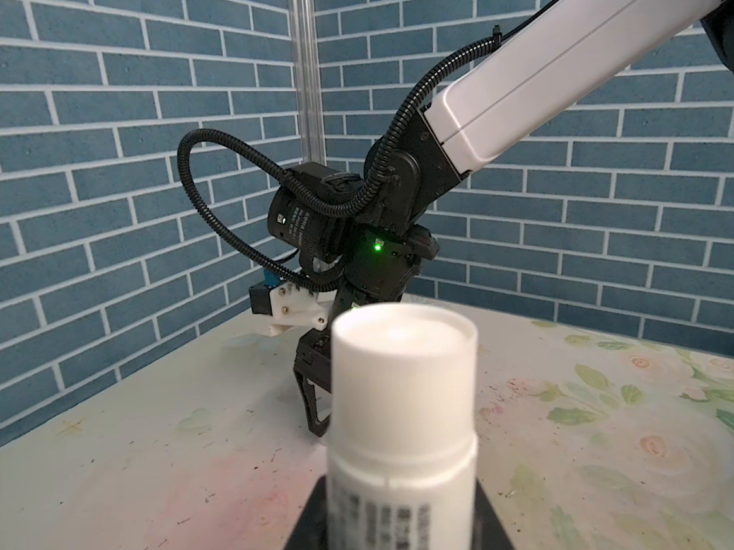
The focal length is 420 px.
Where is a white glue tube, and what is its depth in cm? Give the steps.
Pixel: (403, 433)
Opposite edges: (328, 446), (477, 446)
Apparent span = 477 − 328 = 149 px
True span ≈ 2.3 cm
Depth = focal length × true span / apparent span = 420 × 2.3 / 149 = 6.5 cm
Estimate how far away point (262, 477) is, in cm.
39.9
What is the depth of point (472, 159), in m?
0.294
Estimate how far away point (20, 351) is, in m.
0.471
